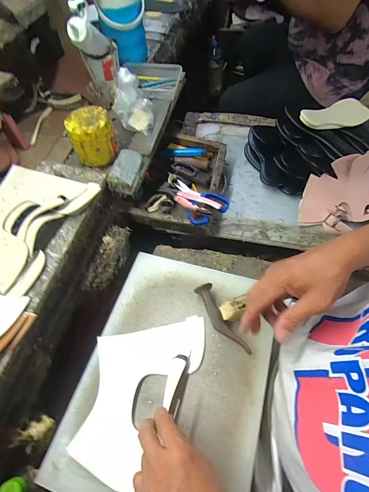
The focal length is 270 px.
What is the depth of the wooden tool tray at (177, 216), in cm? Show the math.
Edges: (207, 139), (159, 226)
Physical span ≈ 26.7 cm
Apparent span = √((207 − 159)² + (226 − 139)²) = 99 px
Distance from the camera = focal length × physical span / apparent span = 270 × 26.7 / 99 = 72.8 cm
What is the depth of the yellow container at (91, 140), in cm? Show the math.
Edges: (81, 107), (104, 166)
Physical span ≈ 14.0 cm
Apparent span = √((104 − 81)² + (166 − 107)²) = 63 px
Distance from the camera = focal length × physical span / apparent span = 270 × 14.0 / 63 = 60.0 cm
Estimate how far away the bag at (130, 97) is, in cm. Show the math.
Edges: (117, 73), (150, 131)
Physical span ≈ 15.8 cm
Apparent span = √((150 − 117)² + (131 − 73)²) = 67 px
Distance from the camera = focal length × physical span / apparent span = 270 × 15.8 / 67 = 63.7 cm
